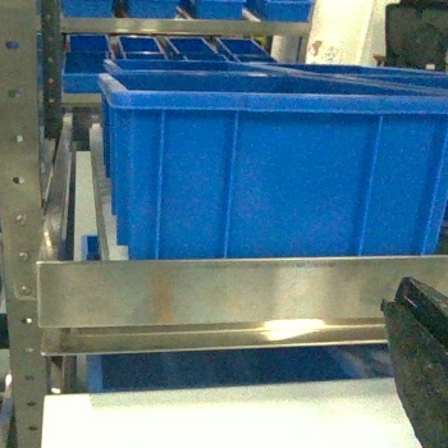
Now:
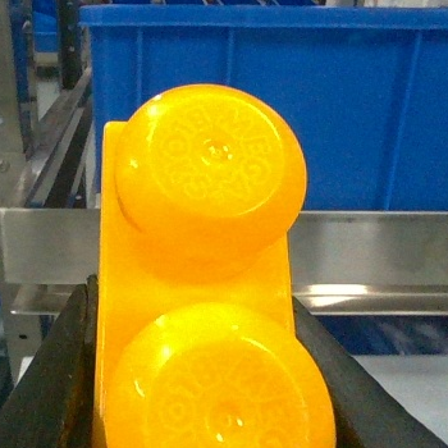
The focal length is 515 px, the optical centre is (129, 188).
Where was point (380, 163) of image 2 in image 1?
[354, 216]
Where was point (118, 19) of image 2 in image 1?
[145, 104]
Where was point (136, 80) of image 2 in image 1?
[159, 152]
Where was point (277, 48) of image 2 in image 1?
[272, 125]
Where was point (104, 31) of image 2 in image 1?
[131, 112]
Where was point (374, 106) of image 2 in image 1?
[348, 171]
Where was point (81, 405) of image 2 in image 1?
on the gripper
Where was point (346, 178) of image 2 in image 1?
[326, 229]
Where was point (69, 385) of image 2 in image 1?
on the gripper
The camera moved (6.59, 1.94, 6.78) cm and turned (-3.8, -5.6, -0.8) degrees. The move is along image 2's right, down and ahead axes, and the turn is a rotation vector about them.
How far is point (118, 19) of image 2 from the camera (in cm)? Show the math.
Match in image 1: (145, 104)
Lens distortion: small
With the camera's turn undone = (145, 104) rotated by (3.8, 5.6, 0.8) degrees = (198, 68)
Shift in x = 198 - 118 = 80 px
Pixels from centre = 198 - 129 = 69 px
Depth = (focal length · move right - pixels from centre · move ahead) / shift = (515 · 6.59 - 69 · 6.78) / 80 = (3393.85 - 467.82) / 80 = 2926.03 / 80 = 36.6 cm
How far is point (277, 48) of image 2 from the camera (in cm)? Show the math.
Match in image 1: (272, 125)
Lens distortion: small
With the camera's turn undone = (272, 125) rotated by (3.8, 5.6, 0.8) degrees = (331, 90)
Shift in x = 331 - 277 = 54 px
Pixels from centre = 331 - 129 = 202 px
Depth = (focal length · move right - pixels from centre · move ahead) / shift = (515 · 6.59 - 202 · 6.78) / 54 = (3393.85 - 1369.56) / 54 = 2024.29 / 54 = 37.5 cm
